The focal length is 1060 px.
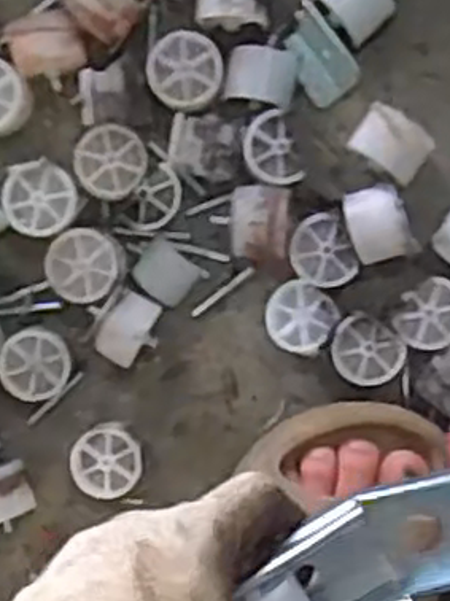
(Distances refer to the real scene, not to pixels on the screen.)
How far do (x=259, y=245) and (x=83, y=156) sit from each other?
0.314ft

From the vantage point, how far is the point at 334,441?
49.8 centimetres

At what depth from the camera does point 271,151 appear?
0.504 m

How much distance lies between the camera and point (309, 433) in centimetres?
50.1

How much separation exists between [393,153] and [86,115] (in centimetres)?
14.6

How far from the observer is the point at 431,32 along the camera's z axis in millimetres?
515

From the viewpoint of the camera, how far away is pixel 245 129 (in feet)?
1.654

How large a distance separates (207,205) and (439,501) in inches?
7.49

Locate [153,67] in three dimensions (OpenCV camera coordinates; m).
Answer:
(-0.034, -0.110, 0.508)

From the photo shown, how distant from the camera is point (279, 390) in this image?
1.735ft

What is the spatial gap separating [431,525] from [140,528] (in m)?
0.125

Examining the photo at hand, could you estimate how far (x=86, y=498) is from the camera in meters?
0.531

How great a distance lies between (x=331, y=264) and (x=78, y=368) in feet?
0.457

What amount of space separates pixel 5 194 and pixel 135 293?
7.9 cm

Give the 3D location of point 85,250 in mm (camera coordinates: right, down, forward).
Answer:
(-68, -24, 513)

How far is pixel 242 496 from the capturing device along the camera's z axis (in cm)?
39.8

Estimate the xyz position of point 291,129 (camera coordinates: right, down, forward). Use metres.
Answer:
(0.032, -0.081, 0.508)

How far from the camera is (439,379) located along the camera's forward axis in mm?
499
